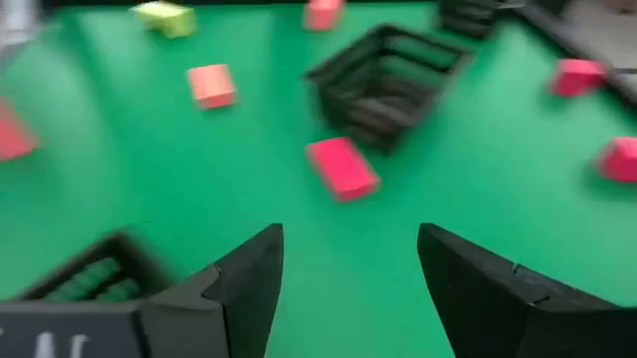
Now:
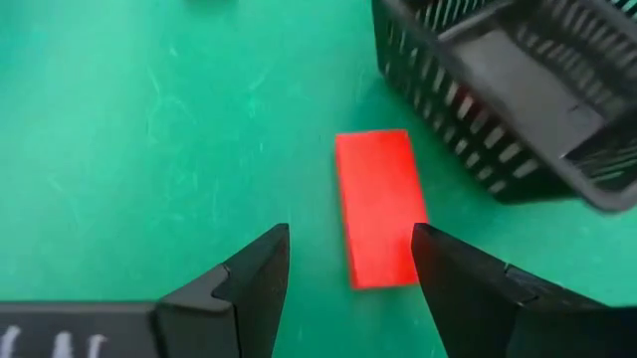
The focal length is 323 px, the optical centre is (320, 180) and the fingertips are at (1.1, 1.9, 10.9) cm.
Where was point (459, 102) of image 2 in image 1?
[362, 116]
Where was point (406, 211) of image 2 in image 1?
[356, 164]
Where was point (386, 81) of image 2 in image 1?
[329, 121]
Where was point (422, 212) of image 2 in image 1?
[364, 162]
